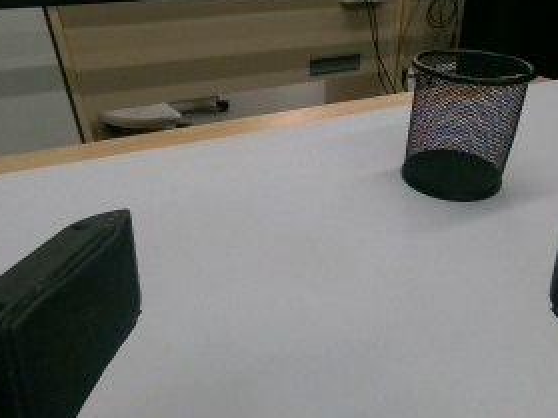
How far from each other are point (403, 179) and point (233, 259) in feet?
0.557

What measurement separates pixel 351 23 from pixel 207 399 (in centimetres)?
156.8

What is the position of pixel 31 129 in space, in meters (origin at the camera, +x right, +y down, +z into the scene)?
(-0.741, -0.240, 1.322)

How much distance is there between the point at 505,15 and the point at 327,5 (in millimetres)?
577

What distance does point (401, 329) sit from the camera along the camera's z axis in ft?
0.756

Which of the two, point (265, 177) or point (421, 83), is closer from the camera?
point (421, 83)

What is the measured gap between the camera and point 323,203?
340 mm

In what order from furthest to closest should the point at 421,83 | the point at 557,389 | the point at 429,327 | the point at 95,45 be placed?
the point at 95,45, the point at 421,83, the point at 429,327, the point at 557,389

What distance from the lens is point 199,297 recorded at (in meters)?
0.258

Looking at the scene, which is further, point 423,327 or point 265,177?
point 265,177

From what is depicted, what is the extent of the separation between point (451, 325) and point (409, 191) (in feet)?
0.471

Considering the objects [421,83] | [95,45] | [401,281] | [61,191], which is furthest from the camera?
[95,45]

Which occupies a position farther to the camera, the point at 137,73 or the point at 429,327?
the point at 137,73

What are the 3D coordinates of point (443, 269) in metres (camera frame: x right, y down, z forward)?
(0.104, 0.038, 0.270)

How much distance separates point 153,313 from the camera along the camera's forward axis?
0.248 m

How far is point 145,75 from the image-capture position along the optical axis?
1400mm

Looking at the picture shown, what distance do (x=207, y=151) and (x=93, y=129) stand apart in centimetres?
113.3

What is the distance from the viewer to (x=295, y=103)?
2.233m

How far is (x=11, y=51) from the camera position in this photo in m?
1.204

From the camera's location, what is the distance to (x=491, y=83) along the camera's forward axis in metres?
0.281

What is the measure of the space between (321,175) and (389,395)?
0.216 meters

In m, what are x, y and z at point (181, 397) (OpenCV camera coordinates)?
(-0.045, 0.086, 0.203)

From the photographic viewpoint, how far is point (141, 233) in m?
0.316
